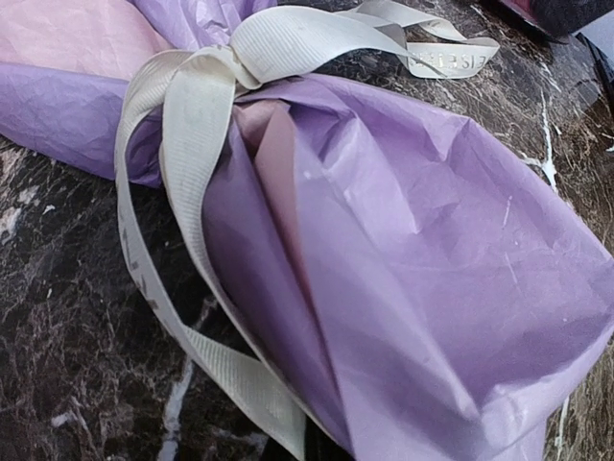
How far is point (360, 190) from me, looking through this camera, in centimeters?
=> 7.9cm.
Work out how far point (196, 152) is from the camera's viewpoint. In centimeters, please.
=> 7.1cm.
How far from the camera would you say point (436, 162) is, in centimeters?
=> 10.0cm.
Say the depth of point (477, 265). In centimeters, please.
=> 7.7cm.
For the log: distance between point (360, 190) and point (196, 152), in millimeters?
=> 40mm.
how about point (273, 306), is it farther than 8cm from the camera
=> No.
